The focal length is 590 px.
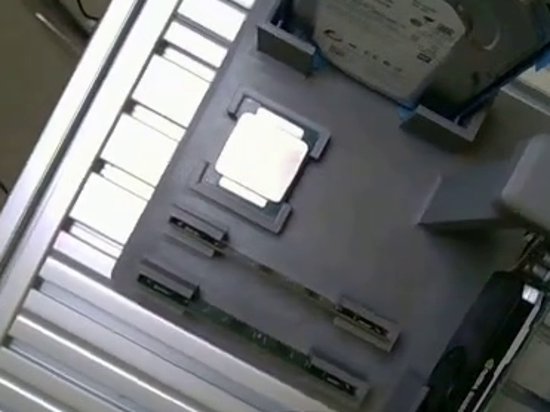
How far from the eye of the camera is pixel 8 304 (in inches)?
13.42

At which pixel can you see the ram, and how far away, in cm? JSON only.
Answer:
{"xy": [254, 332], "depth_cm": 33.7}

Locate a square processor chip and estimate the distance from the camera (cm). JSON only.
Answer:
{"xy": [260, 159], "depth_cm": 32.8}

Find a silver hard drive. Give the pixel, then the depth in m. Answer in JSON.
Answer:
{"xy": [405, 14], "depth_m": 0.248}

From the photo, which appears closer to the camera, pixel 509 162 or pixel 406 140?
pixel 509 162

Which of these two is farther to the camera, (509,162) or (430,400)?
(430,400)

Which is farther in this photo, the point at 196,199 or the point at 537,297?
the point at 196,199

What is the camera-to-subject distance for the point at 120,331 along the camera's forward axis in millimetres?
344

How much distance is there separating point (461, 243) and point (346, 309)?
0.262ft

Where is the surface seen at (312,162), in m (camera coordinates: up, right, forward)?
(0.025, 0.021, 0.343)

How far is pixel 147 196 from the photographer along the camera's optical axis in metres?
0.350

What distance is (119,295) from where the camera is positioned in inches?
13.50

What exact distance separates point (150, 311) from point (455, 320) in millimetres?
179

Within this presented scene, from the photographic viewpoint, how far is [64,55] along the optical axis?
1196mm

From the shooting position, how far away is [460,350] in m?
0.295

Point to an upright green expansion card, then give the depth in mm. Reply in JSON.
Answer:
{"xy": [479, 349], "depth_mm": 273}

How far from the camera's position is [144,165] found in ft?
1.142

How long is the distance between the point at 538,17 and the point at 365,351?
0.200 m

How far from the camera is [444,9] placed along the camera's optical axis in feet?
0.759

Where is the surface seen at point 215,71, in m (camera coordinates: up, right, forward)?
(0.079, -0.035, 0.355)

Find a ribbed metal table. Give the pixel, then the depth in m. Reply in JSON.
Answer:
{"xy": [80, 349], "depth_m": 0.342}

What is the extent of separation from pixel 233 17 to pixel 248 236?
0.130 meters

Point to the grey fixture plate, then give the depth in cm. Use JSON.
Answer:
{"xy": [375, 260], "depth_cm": 33.9}
